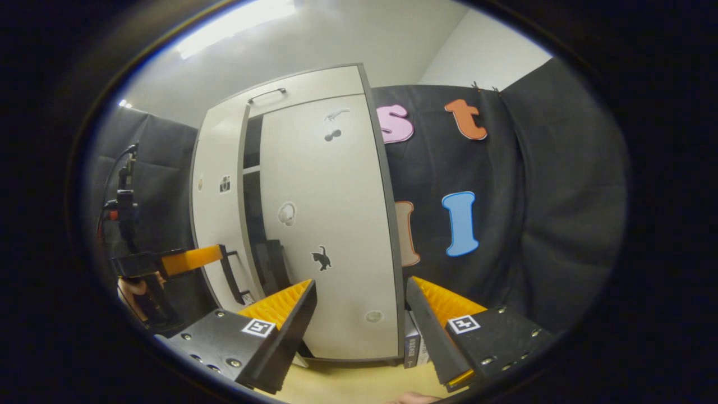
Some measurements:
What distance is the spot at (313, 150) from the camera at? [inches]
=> 13.8 inches
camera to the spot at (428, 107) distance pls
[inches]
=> 28.3 inches
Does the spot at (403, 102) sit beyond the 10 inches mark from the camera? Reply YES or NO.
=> YES
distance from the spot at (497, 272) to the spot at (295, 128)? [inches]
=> 41.5 inches
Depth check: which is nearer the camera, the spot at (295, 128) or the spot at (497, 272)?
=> the spot at (295, 128)
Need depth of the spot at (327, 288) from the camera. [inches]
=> 13.6 inches
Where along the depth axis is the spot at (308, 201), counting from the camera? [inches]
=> 13.7 inches
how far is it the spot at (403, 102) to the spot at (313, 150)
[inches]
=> 27.1 inches
